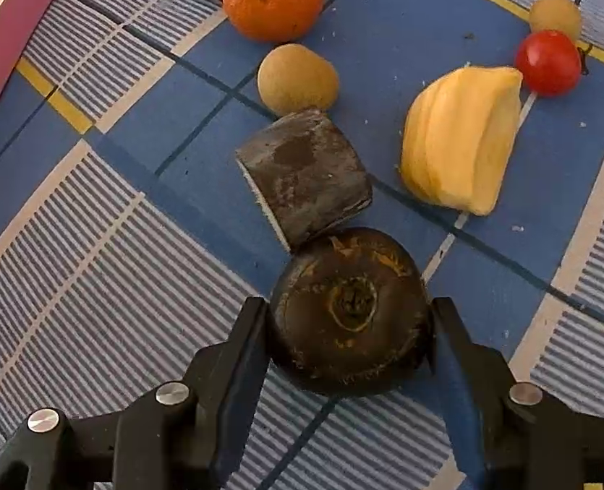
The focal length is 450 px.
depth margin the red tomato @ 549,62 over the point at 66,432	2.3 inches
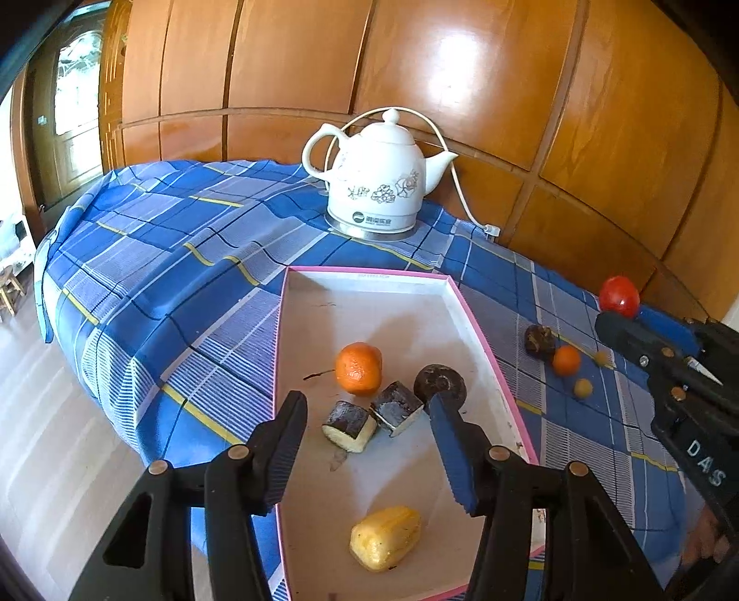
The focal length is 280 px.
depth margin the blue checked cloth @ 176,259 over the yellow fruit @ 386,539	6.5 inches
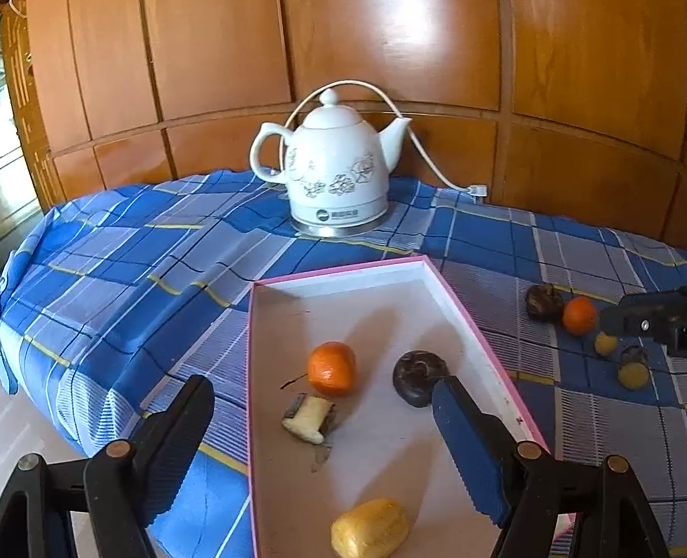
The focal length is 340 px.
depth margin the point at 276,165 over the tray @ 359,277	13.4 inches
